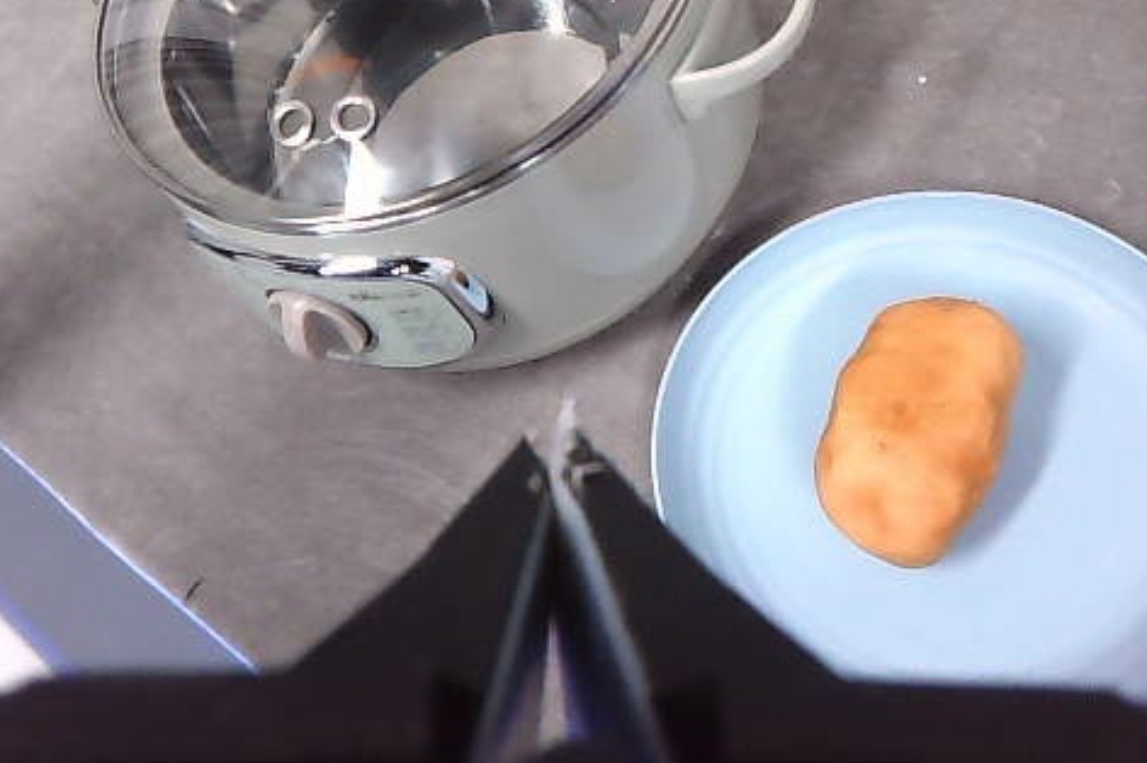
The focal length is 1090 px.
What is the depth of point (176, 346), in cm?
52.0
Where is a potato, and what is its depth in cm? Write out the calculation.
Pixel: (912, 443)
Edges: (879, 556), (954, 299)
Span in the image = √((954 − 879)² + (556 − 299)²) = 268 px
Actual span ≈ 8.9 cm
Distance from the camera = focal length × actual span / span in the image = 1090 × 8.9 / 268 = 36.2 cm
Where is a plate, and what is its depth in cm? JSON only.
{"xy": [1106, 569], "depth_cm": 36.3}
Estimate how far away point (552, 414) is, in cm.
45.1
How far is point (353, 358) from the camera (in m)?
0.414
